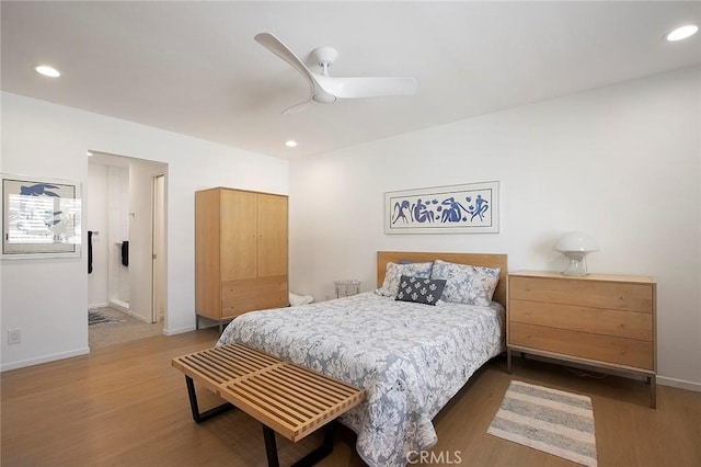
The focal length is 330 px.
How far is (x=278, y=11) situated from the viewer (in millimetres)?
1900

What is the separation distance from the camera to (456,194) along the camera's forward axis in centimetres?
368

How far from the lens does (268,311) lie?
273 cm

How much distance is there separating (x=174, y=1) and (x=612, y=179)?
3.48 m

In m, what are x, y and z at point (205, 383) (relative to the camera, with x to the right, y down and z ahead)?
(-0.82, 0.84, 1.86)

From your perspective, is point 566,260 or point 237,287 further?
point 237,287

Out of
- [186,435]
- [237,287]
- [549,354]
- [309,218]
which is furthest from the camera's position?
[309,218]

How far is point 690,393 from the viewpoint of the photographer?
251 centimetres

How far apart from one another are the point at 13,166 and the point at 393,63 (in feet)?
11.4

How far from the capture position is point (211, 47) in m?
2.25

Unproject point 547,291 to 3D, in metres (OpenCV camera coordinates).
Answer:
(1.63, 0.48, 2.72)

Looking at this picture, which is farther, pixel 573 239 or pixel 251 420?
pixel 573 239

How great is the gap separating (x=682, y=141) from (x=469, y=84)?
5.56 feet

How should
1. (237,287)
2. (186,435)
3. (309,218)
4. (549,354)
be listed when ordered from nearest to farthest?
(186,435) → (549,354) → (237,287) → (309,218)

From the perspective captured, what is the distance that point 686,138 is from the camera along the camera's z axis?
2.57 metres

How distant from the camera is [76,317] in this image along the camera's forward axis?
3.33 meters

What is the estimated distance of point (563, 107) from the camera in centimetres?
306

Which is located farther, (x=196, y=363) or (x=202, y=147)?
(x=202, y=147)

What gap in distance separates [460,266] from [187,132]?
11.7 feet

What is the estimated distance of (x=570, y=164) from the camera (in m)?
3.02

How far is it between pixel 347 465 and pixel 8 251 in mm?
3441

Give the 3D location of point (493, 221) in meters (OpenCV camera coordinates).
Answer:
(1.49, -0.12, 3.42)

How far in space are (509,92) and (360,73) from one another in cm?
140
